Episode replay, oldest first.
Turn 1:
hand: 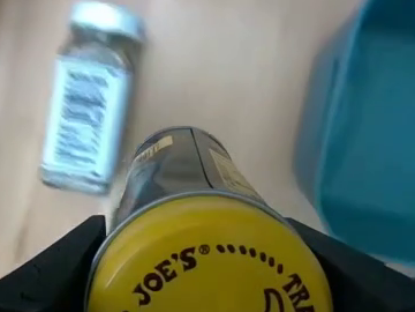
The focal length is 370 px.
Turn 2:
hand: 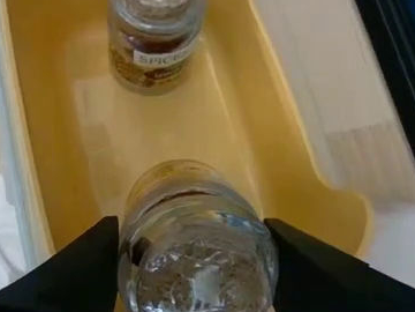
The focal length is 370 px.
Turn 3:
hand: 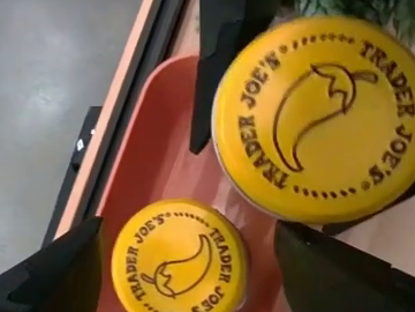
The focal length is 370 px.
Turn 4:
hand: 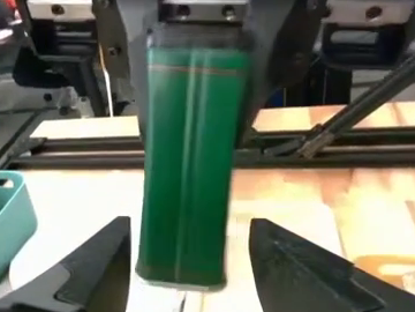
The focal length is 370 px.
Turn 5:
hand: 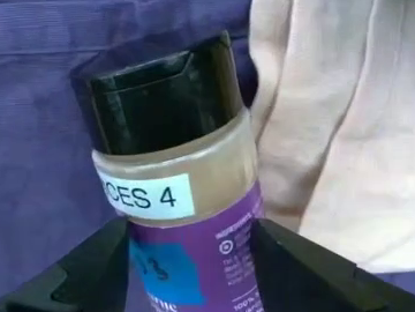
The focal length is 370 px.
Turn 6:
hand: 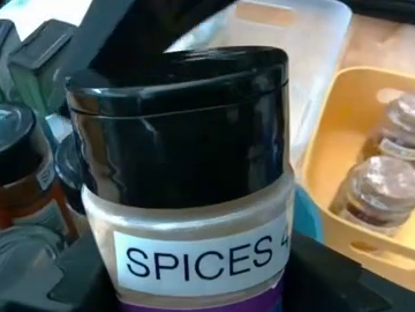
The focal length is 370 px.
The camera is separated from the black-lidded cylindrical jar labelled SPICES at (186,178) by 6.2 cm.
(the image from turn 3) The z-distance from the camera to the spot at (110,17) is 136.2 cm.
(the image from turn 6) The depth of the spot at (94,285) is 6.5 cm.
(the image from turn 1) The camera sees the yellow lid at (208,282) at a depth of 6.6 cm.
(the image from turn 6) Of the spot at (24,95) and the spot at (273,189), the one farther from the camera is the spot at (24,95).
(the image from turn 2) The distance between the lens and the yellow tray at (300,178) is 16.1 cm.
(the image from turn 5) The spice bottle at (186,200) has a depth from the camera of 9.4 cm.
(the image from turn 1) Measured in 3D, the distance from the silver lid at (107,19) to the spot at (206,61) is 7.6 cm.
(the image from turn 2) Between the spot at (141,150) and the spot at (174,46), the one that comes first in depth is the spot at (174,46).
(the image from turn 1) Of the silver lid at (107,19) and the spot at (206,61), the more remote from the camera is the spot at (206,61).
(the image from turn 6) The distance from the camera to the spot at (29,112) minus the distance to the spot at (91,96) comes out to 12.1 cm.
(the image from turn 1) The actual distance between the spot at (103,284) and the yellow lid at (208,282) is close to 1.9 cm.
